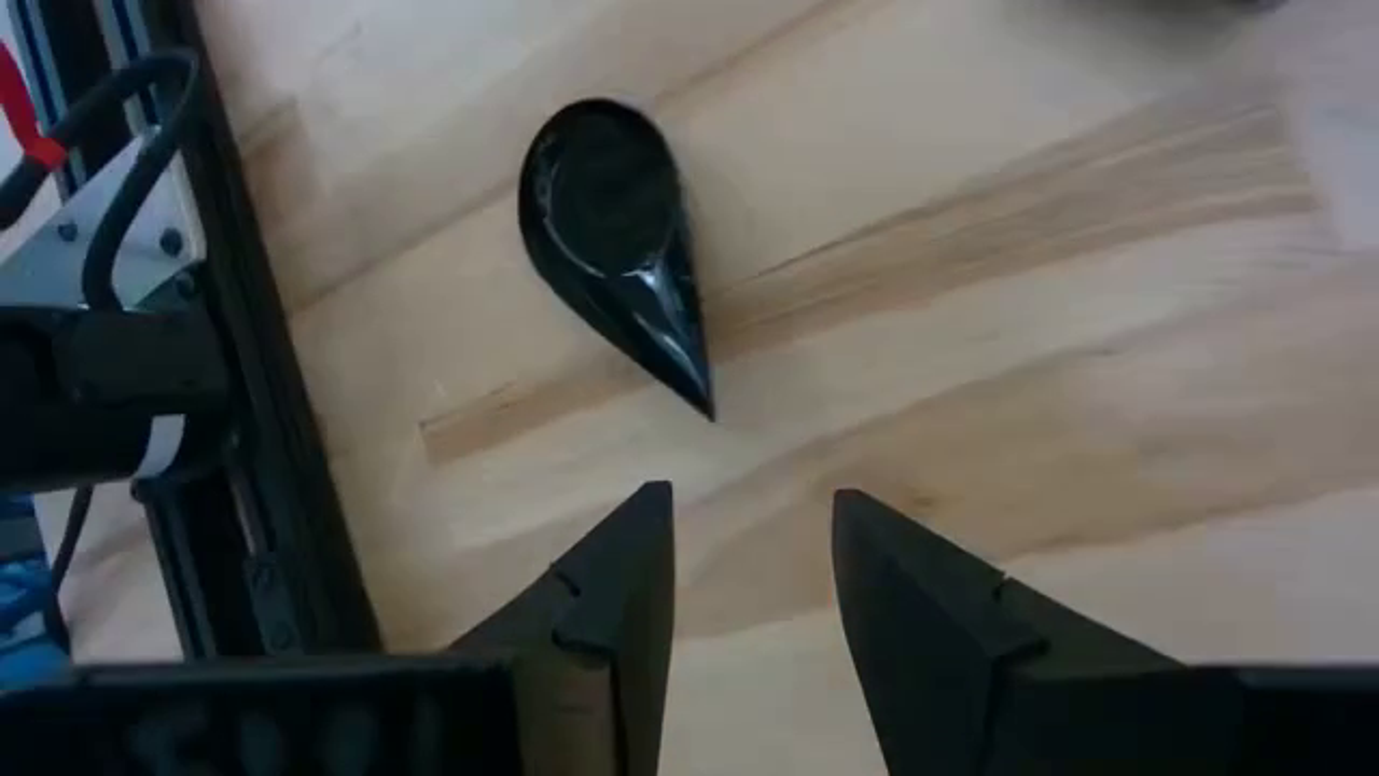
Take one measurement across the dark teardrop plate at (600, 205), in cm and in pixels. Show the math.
Physical size ≈ 4.1 cm
Edges: (541, 275), (690, 252)
Size in the image = √((690 - 541)² + (275 - 252)²) = 151 px
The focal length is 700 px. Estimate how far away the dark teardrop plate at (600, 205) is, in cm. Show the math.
Depth = focal length · physical size / size in the image = 700 · 4.1 / 151 = 19.0 cm
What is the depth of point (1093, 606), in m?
0.15
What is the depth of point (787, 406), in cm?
17.9
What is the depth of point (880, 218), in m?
0.17
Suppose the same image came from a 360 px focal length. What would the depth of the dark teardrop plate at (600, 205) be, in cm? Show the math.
Depth = focal length · physical size / size in the image = 360 · 4.1 / 151 = 9.8 cm
